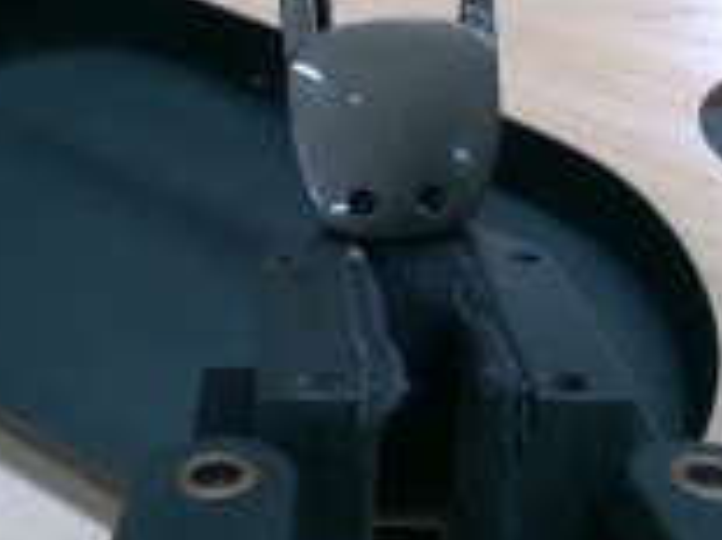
<question>What's the distance from my viewpoint to the metal carabiner clip at (x=384, y=48)? (Unit: cm)</question>
<answer>~11 centimeters</answer>
<question>Judging by depth only, is the spot at (x=482, y=435) nearer to the viewer than the spot at (x=649, y=235)?</question>
<answer>Yep</answer>
<question>What depth does the camera see the spot at (x=617, y=463) at? (Unit: cm)</question>
<answer>~8 centimeters</answer>
<question>Estimate depth: the spot at (x=677, y=76). (Unit: cm)</question>
<answer>~37 centimeters</answer>
